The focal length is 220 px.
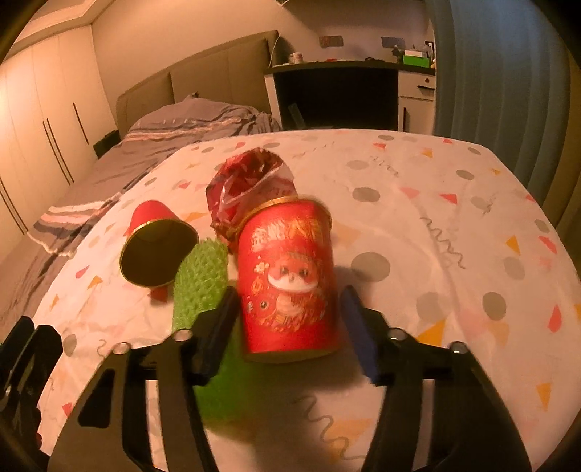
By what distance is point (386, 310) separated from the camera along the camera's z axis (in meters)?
0.14

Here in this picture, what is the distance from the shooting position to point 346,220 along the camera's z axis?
216mm

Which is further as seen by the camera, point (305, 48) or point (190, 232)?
point (305, 48)

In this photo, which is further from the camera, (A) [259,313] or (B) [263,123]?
(B) [263,123]

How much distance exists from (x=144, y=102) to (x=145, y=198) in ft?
6.19

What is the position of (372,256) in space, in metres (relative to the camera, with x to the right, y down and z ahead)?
(0.069, 0.016, 0.178)

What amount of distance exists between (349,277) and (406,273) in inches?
1.86

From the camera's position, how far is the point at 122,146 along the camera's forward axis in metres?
1.27

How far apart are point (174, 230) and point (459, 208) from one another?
0.30m

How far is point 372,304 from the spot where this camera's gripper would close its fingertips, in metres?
0.06

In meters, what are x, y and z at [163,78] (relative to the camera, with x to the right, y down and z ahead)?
(-1.059, -1.329, 1.309)

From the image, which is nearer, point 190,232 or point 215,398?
point 215,398

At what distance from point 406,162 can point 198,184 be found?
32.3 cm

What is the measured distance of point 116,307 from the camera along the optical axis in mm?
172

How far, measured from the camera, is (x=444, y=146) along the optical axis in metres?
0.33

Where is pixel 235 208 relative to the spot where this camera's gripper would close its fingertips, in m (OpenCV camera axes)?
(-0.043, -0.059, 0.039)

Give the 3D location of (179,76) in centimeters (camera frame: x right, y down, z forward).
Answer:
(-88.2, -128.0, 128.9)

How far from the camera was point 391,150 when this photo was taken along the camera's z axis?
1.062 feet

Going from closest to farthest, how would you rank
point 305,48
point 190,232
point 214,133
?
1. point 190,232
2. point 214,133
3. point 305,48

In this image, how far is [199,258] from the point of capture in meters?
0.14

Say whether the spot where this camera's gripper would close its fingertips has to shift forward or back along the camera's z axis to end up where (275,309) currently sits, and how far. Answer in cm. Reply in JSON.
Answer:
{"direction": "back", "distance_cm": 3.2}

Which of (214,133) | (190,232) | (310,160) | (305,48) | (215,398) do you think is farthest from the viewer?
(305,48)

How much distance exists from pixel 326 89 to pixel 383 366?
147.4 centimetres

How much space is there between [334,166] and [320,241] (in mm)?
215

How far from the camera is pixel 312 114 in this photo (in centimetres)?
133.6

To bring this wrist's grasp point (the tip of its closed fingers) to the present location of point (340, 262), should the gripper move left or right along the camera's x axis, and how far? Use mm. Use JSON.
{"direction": "right", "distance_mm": 41}

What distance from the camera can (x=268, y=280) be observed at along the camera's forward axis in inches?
4.14
